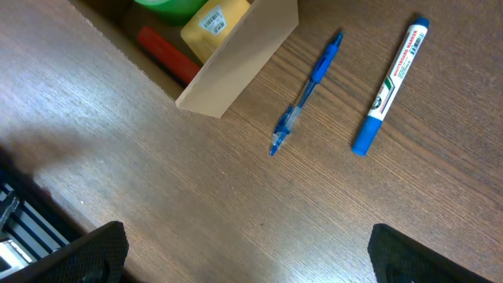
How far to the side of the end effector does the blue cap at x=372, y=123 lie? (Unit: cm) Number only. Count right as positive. 11.8
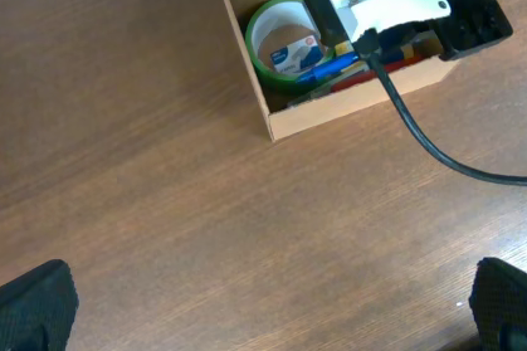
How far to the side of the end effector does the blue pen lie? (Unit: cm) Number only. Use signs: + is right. 4.9
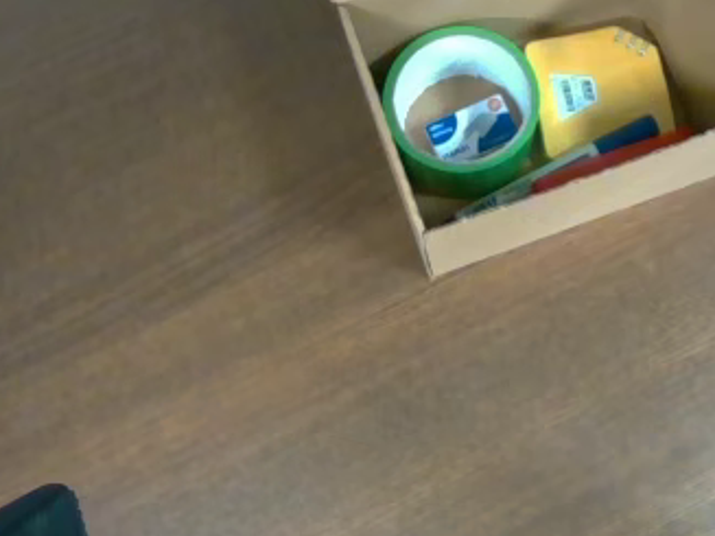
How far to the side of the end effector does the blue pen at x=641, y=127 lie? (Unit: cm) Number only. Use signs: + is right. 11.9
